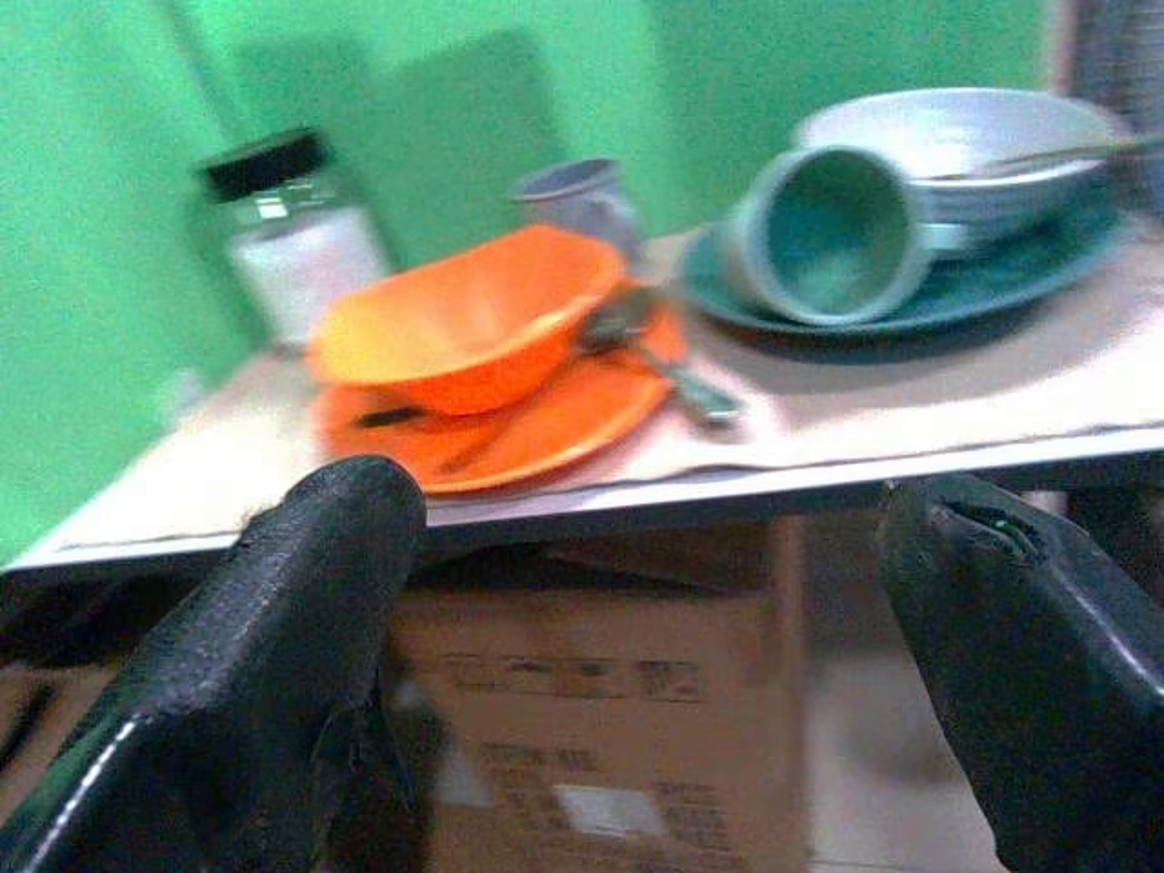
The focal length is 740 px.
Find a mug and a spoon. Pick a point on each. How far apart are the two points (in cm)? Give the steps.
Mug: pixel (830, 240), depth ≈ 38.3 cm
Spoon: pixel (1124, 144), depth ≈ 35.4 cm
Gap in the image plane ≈ 13.8 cm
Depth gap = 38.3 − 35.4 = 2.9 cm
Straight-line distance = √(gap in the image plane² + depth gap²) = √(13.8² + 2.9²) = 14.1 cm
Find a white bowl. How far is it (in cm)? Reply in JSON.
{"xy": [935, 131], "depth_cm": 45.9}
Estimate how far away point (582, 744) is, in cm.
67.5
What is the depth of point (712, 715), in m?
0.600
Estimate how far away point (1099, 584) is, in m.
0.066
